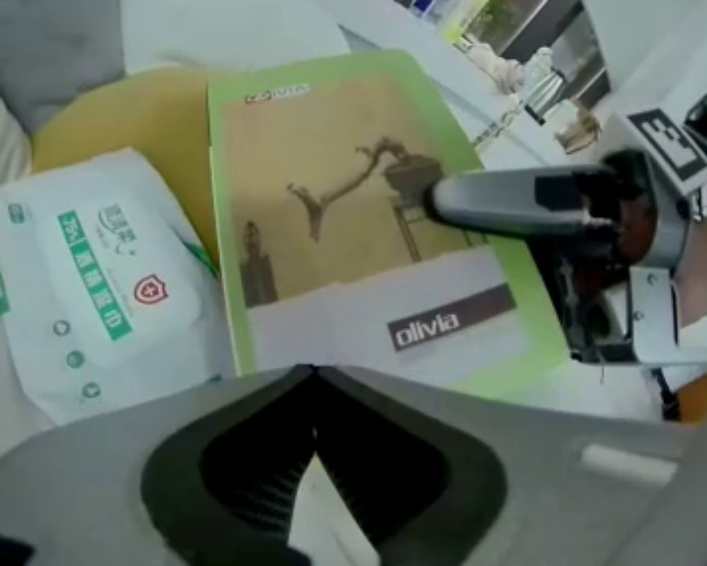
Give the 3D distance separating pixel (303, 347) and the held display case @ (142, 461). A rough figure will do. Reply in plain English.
I can't find the held display case in this picture.

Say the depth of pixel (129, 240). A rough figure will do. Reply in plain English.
The camera sees pixel (129, 240) at a depth of 14 centimetres.

